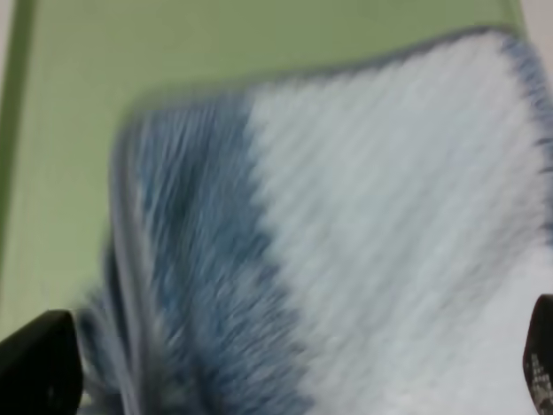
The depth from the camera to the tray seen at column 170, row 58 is 32 cm.
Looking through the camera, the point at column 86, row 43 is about 34 cm away.
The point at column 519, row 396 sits 22 cm from the camera.
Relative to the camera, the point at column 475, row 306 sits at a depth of 24 cm.
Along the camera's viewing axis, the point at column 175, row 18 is 32 cm out.
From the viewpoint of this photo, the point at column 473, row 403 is 23 cm away.
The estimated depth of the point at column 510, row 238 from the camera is 25 cm.
